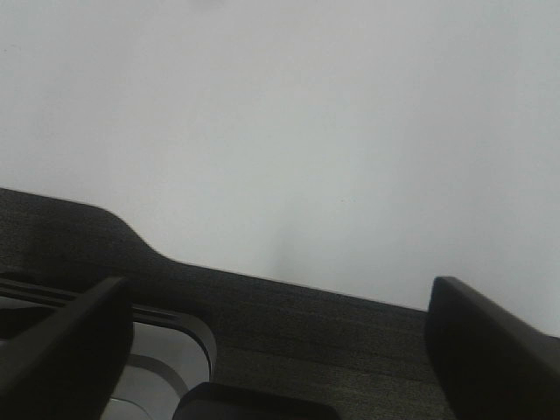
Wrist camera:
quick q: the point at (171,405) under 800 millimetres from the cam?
Yes

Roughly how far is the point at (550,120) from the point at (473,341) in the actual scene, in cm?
Roughly 25.8 centimetres

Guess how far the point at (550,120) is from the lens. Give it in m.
Roughly 0.298 metres

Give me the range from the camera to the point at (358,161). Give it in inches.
Roughly 11.5 inches

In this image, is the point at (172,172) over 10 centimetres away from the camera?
Yes

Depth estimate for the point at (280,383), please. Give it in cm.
Roughly 103.1 centimetres

